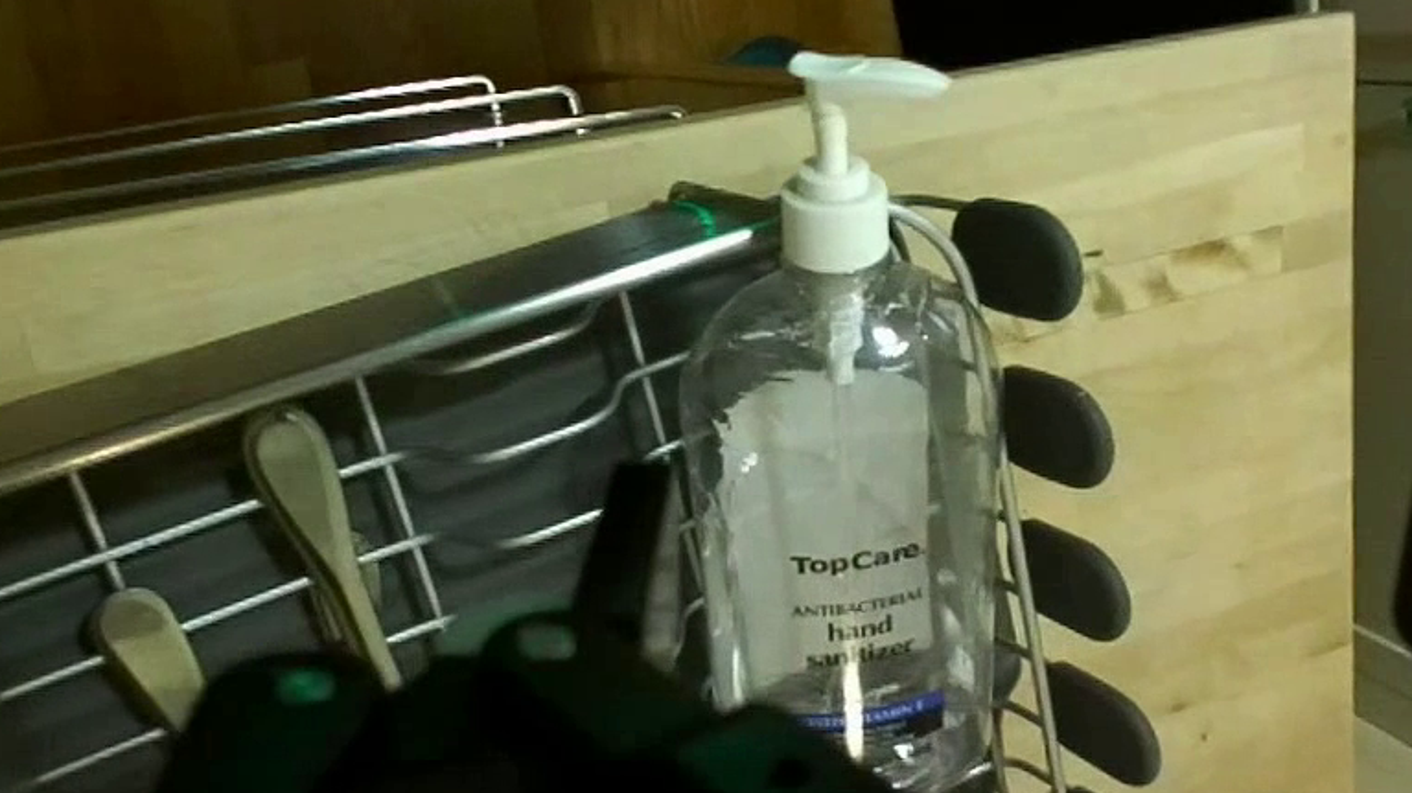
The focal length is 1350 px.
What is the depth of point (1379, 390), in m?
1.153
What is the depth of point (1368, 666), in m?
1.247
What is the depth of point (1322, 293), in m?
0.641
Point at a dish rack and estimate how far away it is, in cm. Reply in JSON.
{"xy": [485, 383], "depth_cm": 42.4}
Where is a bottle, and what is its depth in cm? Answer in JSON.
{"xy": [836, 405], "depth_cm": 38.6}
